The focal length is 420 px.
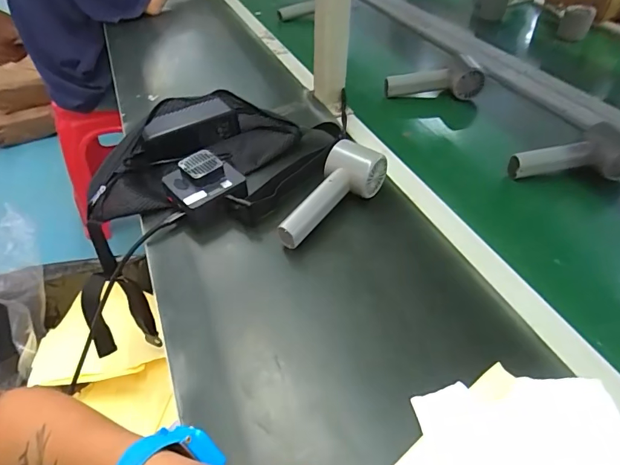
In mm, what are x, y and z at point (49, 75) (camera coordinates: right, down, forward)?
(-695, -418, 1126)

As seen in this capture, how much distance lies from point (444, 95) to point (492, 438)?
56.6 cm

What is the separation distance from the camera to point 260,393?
1.154ft

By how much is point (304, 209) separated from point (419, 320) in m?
0.165

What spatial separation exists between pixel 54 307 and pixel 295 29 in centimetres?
80.3

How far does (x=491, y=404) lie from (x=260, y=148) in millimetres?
406

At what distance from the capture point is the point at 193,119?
575mm

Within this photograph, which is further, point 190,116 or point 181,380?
point 190,116

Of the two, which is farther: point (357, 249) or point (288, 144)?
point (288, 144)

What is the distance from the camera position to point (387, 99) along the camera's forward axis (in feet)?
2.306

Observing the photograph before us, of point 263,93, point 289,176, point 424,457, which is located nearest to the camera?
point 424,457

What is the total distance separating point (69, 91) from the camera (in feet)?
3.748

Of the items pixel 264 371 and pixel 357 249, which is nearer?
pixel 264 371

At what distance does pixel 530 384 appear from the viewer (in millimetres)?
335

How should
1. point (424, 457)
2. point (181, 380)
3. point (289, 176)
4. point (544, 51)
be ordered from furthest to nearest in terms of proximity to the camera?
point (544, 51) → point (289, 176) → point (181, 380) → point (424, 457)

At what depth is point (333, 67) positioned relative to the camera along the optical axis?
637 mm

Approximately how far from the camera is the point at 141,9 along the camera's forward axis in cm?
101.5

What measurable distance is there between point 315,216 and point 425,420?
230mm

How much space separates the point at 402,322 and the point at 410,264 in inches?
2.65

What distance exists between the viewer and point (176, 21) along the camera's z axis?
100.0cm

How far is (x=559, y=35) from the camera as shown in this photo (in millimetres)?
933

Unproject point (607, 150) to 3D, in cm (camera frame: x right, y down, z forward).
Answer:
(36.9, -10.2, 52.3)

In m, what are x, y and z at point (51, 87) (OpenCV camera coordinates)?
(-0.700, -0.392, 1.143)
